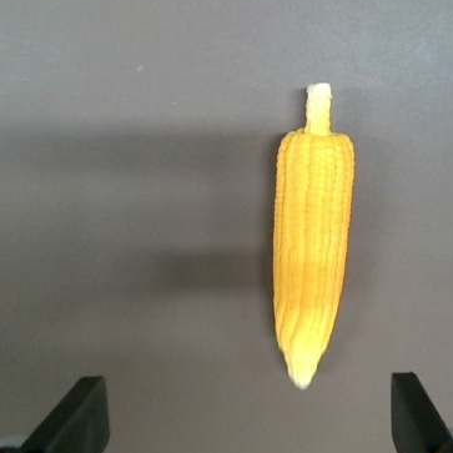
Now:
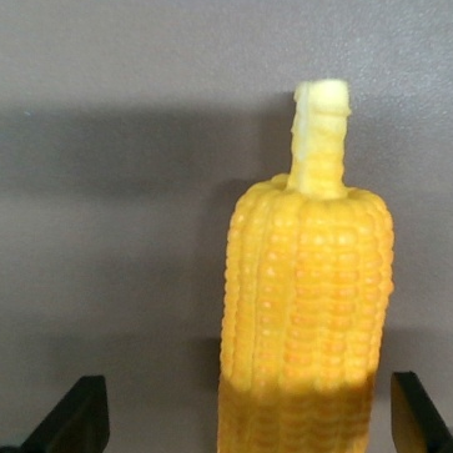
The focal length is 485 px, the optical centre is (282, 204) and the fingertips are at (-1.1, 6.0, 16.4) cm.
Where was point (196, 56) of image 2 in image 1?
[258, 72]
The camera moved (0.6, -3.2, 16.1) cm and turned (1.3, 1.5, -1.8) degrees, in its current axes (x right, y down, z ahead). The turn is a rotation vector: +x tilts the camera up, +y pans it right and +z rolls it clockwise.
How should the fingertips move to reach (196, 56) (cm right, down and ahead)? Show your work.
In image 1: (258, 72)
Lens distortion: small
With the camera's turn undone = (258, 72) rotated by (-1.3, -1.5, 1.8) degrees = (249, 83)
Shift in x = 249 - 196 = 53 px
Pixels from centre = 249 - 282 = -33 px
Depth = (focal length * move right - pixels from centre * move ahead) / shift = (485 * 0.6 - (-33) * 16.1) / 53 = (291 - (-531.3)) / 53 = 822.3 / 53 = 15.5 cm
Right of the camera = (x - centre x) * depth / focal length = (196 - 282) * 15.5 / 485 = -2.7 cm
Down from the camera = (y - centre y) * depth / focal length = (56 - 204) * 15.5 / 485 = -4.7 cm
From the fingertips = (right, down, depth) - fingertips = (-2.7, -4.7, 15.5) - (-1.1, 6.0, 16.4) = (-1.6, -10.7, -0.9) cm
Would closing now pinch that exact spot? no
